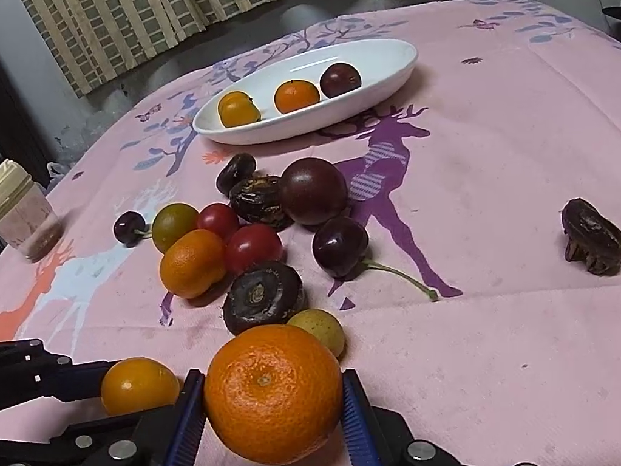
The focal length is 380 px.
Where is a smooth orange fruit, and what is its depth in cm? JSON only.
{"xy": [272, 385], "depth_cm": 10.2}
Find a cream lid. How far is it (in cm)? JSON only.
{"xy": [6, 185], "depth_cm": 34.5}
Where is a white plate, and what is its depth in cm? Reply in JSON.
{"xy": [384, 81], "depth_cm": 26.3}
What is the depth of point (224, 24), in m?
1.006
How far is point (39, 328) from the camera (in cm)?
28.3
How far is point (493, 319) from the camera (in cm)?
13.4
